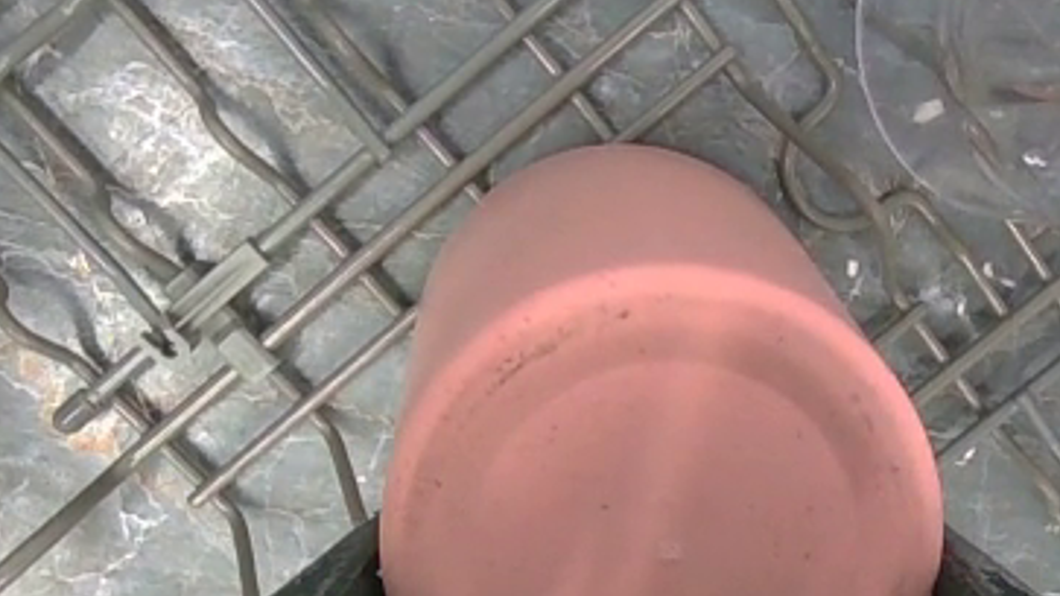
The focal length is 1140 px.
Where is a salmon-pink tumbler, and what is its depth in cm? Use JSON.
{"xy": [661, 471], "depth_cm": 11.7}
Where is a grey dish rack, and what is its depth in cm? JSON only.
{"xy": [91, 77], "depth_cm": 22.8}
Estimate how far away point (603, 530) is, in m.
0.118
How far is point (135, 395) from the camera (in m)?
0.245
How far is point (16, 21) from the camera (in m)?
0.224
